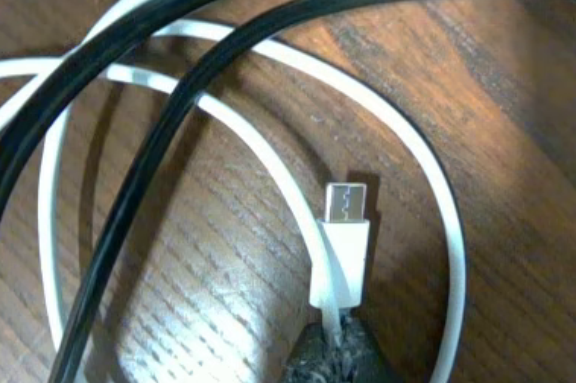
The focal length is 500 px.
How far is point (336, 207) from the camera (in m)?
0.095
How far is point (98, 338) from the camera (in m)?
0.101
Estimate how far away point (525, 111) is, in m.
0.094
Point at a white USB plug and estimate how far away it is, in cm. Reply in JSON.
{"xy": [345, 228], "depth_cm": 9.3}
